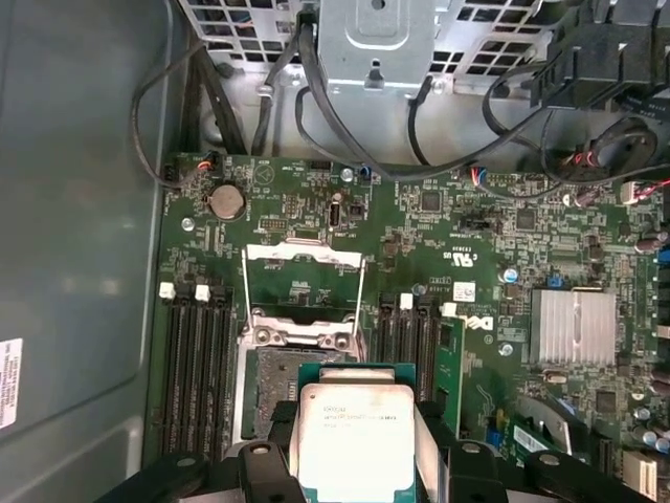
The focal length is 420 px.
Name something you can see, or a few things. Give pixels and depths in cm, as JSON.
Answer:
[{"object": "finned heatsink", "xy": [575, 328], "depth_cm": 23.7}, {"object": "cpu cover", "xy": [282, 252], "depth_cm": 24.7}]

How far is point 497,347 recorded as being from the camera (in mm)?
246

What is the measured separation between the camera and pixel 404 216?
25.1 centimetres

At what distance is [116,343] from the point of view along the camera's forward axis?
0.212 meters

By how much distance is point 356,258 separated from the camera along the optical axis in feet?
0.813

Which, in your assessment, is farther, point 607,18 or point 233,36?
point 233,36

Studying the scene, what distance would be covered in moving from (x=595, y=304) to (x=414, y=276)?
4.14 inches

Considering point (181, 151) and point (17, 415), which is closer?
point (17, 415)

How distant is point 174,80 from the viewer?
9.99 inches

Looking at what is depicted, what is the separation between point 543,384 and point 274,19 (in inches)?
10.08

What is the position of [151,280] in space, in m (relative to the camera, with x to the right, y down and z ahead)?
(-0.107, 0.014, 0.244)

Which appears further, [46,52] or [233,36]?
[233,36]

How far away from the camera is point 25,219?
0.146 m

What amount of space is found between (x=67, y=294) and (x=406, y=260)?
17.4cm

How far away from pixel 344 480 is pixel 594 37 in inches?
8.32

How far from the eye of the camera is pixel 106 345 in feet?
0.664

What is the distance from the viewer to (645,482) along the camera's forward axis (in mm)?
230

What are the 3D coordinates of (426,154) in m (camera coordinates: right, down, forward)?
(0.060, -0.065, 0.266)
